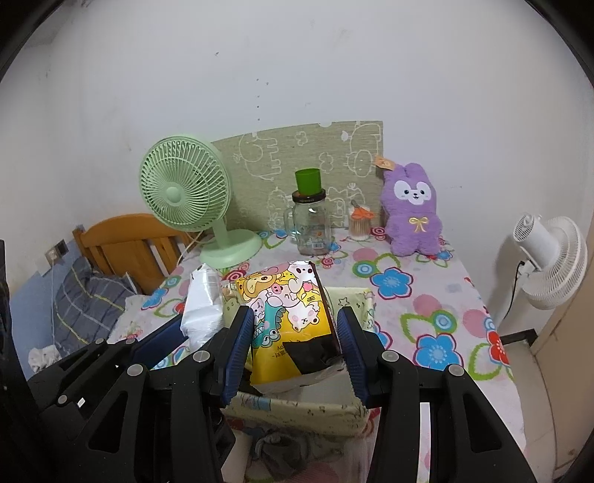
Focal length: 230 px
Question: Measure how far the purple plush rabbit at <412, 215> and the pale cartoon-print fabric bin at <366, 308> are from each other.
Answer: 0.296 m

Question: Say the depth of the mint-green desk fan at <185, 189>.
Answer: 0.384 m

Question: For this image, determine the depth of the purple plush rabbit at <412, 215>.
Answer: 0.436 m

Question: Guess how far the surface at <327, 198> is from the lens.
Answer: 0.588 m

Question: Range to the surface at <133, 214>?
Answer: 0.706 m

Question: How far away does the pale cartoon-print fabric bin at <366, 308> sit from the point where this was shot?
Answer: 0.240 m

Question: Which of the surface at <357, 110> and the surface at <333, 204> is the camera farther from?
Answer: the surface at <333, 204>

